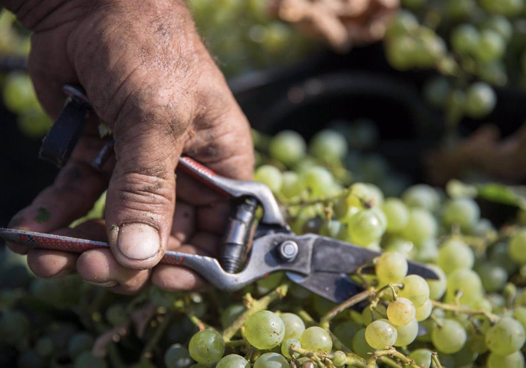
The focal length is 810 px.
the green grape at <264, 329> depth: 12.7 in.
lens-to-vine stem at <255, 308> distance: 13.7 in.
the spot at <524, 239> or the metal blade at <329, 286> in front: The metal blade at <329, 286>.
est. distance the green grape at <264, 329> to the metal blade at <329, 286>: 1.7 in.
